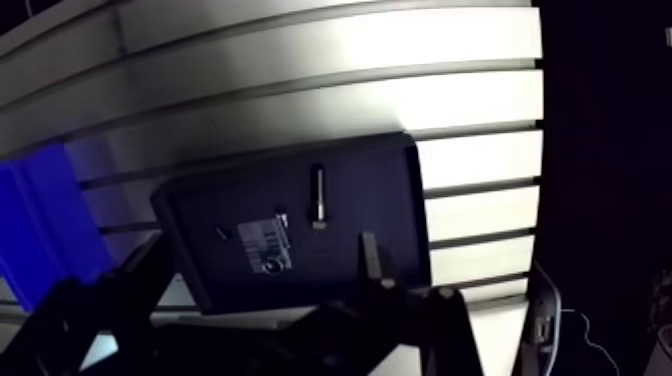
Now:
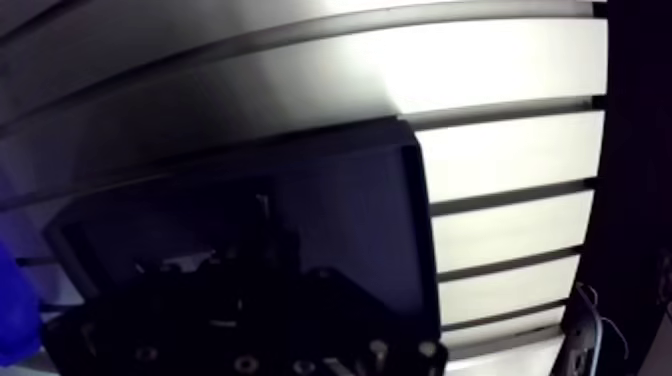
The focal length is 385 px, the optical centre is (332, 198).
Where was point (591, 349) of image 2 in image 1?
[553, 317]
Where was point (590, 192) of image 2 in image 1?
[536, 187]
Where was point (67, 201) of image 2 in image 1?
[164, 179]
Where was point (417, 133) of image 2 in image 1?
[416, 142]
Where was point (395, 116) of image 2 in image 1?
[402, 131]
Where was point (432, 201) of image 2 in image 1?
[425, 188]
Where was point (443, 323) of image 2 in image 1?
[434, 284]
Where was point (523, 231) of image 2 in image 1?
[489, 213]
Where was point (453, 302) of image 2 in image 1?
[442, 266]
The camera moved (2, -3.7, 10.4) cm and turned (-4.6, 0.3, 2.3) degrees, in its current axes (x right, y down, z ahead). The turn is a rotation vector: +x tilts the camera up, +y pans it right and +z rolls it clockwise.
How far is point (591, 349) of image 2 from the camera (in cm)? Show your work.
Match in image 1: (553, 317)
Lens distortion: too large to triangulate
Estimated depth: about 24.5 cm
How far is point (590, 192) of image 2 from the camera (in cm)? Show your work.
Match in image 1: (536, 187)
Lens distortion: too large to triangulate
Estimated depth: about 19.1 cm
